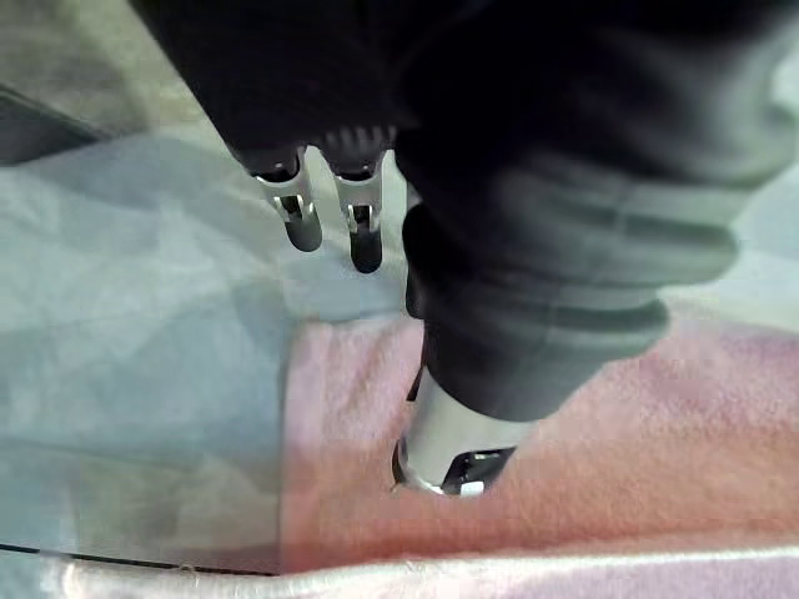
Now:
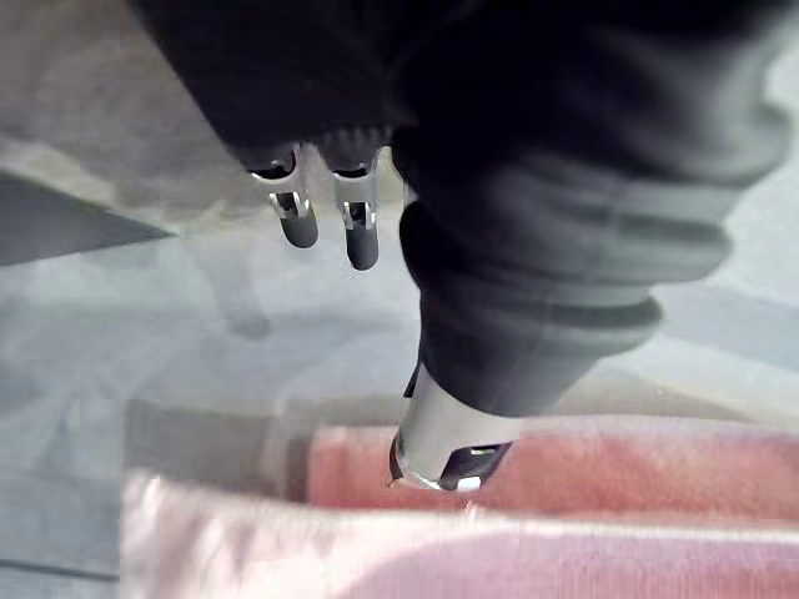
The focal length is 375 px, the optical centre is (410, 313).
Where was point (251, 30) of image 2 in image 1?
on the gripper
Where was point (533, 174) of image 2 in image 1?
on the gripper
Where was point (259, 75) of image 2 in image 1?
on the gripper
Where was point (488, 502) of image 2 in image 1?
hidden
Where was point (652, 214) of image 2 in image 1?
on the gripper
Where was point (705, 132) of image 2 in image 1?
on the gripper
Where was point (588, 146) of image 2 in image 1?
on the gripper
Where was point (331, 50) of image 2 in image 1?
on the gripper
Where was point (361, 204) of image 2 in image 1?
on the gripper
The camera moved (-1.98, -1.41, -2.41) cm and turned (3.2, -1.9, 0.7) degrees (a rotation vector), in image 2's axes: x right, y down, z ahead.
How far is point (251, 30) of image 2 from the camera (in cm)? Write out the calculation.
Same point in image 1: it moves with the camera, so can't triangulate
Depth by eye ≈ 6.7 cm
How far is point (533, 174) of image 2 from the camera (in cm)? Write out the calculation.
Same point in image 1: it moves with the camera, so can't triangulate
Depth by eye ≈ 5.1 cm
